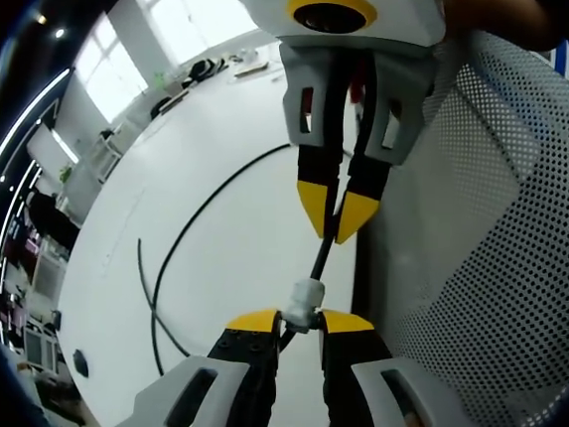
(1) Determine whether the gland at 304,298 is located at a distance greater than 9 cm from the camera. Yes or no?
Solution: Yes
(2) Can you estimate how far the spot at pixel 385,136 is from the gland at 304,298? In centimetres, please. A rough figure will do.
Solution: 10 cm
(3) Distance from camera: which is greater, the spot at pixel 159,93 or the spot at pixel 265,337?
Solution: The spot at pixel 159,93
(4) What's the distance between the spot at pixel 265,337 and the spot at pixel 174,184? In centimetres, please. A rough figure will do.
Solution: 47 cm
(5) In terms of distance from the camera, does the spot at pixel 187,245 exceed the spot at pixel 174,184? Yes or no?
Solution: No
